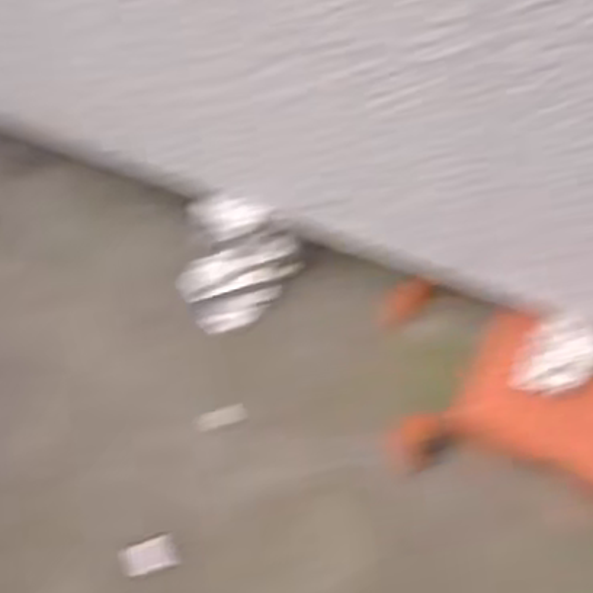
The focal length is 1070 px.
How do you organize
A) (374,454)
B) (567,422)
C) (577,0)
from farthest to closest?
(374,454)
(567,422)
(577,0)

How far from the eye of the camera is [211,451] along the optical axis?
2.023ft

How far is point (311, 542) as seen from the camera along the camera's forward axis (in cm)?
59.7

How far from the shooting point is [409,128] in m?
0.450

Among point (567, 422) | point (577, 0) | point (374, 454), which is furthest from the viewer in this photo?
point (374, 454)

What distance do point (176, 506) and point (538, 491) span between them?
203 mm

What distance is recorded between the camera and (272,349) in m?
0.630

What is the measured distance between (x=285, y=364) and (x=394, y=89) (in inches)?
9.35

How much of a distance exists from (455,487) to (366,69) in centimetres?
26.5

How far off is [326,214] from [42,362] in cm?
20.5

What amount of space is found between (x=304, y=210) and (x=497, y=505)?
19.4 centimetres

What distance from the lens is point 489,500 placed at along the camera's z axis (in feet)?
1.921

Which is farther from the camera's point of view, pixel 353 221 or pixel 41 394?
pixel 41 394

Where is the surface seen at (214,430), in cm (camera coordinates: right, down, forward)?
(-4.8, 7.8, 62.1)

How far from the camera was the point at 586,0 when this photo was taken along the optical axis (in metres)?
0.338

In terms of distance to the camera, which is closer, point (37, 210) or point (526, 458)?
point (526, 458)

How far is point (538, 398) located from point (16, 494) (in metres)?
0.301

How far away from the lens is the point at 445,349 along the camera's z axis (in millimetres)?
604

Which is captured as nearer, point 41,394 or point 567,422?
point 567,422

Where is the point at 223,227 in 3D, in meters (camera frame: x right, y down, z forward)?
(-0.040, -0.038, 0.601)

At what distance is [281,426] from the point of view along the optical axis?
0.617 m

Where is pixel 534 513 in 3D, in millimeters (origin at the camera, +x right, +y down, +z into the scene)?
(131, 119, 576)

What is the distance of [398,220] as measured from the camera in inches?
21.29
